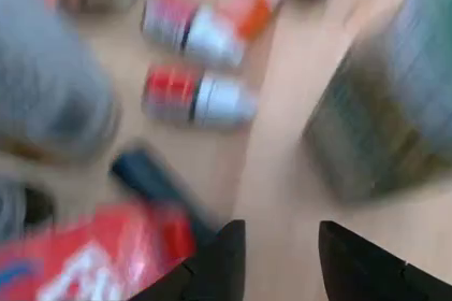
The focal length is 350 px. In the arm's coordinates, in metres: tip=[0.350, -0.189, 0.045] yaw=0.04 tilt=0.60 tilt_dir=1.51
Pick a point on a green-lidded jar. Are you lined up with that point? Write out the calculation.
Green-lidded jar: at (443, 80)
Spot straight below the gripper: (268, 246)
Offset right in the picture ≈ 0.018 m
Offset up in the picture ≈ 0.022 m
Picture right, in the arm's axes = (cos(yaw), sin(yaw)) = (cos(0.04), sin(0.04)) = (0.999, 0.040)
Picture up, in the arm's axes = (-sin(yaw), cos(yaw)) = (-0.040, 0.999)
Move = offset right × picture right + offset up × picture up = 0.018 × (0.999, 0.040) + 0.022 × (-0.040, 0.999) = (0.017, 0.023) m
Goal = tip + move = (0.350, -0.189) + (0.017, 0.023) = (0.367, -0.166) m
Length of the move = √(0.017² + 0.023²) = 0.029 m
Lined up (within 0.02 m)? 0.029 ≥ 0.02, so no
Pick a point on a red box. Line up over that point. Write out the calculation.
Red box: at (69, 266)
Spot straight below the gripper: (268, 246)
Offset right in the picture ≈ -0.068 m
Offset up in the picture ≈ -0.008 m
Picture right, in the arm's axes = (cos(yaw), sin(yaw)) = (cos(0.04), sin(0.04)) = (0.999, 0.040)
Picture up, in the arm's axes = (-sin(yaw), cos(yaw)) = (-0.040, 0.999)
Move = offset right × picture right + offset up × picture up = -0.068 × (0.999, 0.040) + (-0.008) × (-0.040, 0.999) = (-0.068, -0.011) m
Goal = tip + move = (0.350, -0.189) + (-0.068, -0.011) = (0.282, -0.200) m
Length of the move = √((-0.068)² + (-0.011)²) = 0.069 m
Lined up to begin with (within 0.02 m)? 0.069 ≥ 0.02, so no
